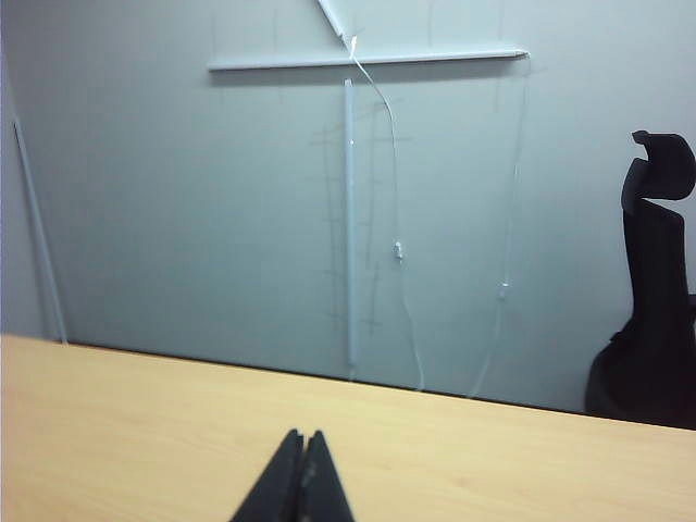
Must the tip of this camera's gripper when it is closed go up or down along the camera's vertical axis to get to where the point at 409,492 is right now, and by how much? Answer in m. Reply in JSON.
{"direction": "down", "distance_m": 0.245}

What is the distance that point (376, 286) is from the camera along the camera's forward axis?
7.166ft

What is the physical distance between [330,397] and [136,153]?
72.21 inches

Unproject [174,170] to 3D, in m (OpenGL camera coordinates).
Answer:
(-0.798, 0.396, -2.203)

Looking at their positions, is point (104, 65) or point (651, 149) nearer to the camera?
point (651, 149)

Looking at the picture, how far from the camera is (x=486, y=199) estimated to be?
1.94 m

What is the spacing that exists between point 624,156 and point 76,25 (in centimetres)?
225.1

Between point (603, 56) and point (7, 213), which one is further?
point (7, 213)

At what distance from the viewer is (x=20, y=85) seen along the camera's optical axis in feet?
7.41

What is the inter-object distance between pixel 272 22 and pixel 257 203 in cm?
72.4

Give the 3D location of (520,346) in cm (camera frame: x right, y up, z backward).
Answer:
(70.5, -36.9, -210.4)

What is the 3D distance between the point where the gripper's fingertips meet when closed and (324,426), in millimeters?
667

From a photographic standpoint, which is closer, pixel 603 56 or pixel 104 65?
pixel 603 56

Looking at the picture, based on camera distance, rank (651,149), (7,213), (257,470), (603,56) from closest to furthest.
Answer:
(257,470) → (651,149) → (603,56) → (7,213)

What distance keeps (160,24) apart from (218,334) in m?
1.40

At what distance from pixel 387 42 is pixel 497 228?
82.2 cm

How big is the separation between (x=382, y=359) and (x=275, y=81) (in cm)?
129.1

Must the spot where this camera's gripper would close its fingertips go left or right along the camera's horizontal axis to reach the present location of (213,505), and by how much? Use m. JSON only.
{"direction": "left", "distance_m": 0.155}

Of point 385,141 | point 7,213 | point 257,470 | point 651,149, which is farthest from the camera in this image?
point 7,213

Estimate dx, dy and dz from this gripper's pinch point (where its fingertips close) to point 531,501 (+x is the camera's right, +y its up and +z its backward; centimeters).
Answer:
(21.7, -24.9, -49.0)

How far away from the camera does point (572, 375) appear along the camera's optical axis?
6.803 ft

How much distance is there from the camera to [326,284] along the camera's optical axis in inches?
87.63

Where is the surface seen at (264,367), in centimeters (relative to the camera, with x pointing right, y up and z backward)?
(-44.0, -53.0, -243.6)

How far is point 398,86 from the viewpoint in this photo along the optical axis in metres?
1.86

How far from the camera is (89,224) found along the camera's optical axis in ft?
7.87

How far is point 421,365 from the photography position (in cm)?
224.8

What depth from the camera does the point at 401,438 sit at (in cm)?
69.9
